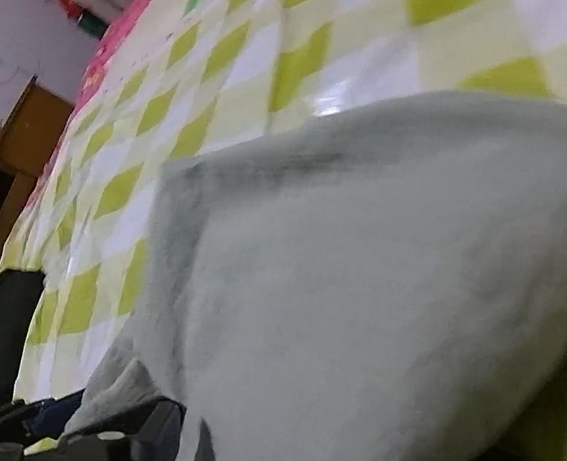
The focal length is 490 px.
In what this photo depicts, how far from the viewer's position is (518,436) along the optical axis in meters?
0.100

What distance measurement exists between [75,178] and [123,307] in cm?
31.1

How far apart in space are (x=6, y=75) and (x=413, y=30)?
233.9cm

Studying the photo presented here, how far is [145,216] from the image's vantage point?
13.75 inches

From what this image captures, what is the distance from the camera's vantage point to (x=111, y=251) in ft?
1.200

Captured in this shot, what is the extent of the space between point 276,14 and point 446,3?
0.184 meters

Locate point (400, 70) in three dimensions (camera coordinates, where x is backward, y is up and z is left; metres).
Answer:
(-0.212, 0.073, -0.054)

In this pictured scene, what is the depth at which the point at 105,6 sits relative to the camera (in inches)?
86.96

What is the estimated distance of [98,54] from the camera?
49.56 inches

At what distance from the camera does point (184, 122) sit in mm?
395

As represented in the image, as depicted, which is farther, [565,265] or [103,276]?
[103,276]

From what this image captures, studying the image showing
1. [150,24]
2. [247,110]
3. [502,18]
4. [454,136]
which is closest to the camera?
[454,136]

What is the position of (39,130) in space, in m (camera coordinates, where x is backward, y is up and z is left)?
(-1.541, 0.375, 0.834)

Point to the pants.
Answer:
(375, 284)

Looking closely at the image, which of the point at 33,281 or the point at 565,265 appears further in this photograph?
the point at 33,281

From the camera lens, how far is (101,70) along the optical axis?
1.056 m

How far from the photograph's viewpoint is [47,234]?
0.586m

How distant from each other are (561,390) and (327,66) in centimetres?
21.2
